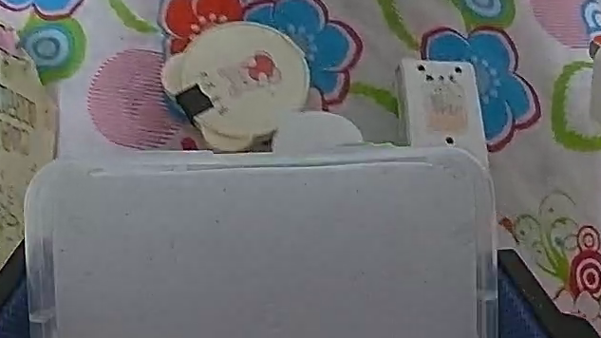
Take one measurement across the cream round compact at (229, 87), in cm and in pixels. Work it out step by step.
True size ≈ 7.5 cm
Edge pixels: (190, 119), (291, 40)
Apparent size = √((291 - 190)² + (119 - 40)²) = 128 px
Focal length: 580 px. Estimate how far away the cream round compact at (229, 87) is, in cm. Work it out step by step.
Depth = focal length × true size / apparent size = 580 × 7.5 / 128 = 34.0 cm
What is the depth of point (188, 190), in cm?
9.6
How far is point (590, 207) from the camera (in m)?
0.304
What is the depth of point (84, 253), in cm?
9.3
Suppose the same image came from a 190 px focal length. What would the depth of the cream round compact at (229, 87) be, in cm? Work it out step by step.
Depth = focal length × true size / apparent size = 190 × 7.5 / 128 = 11.1 cm
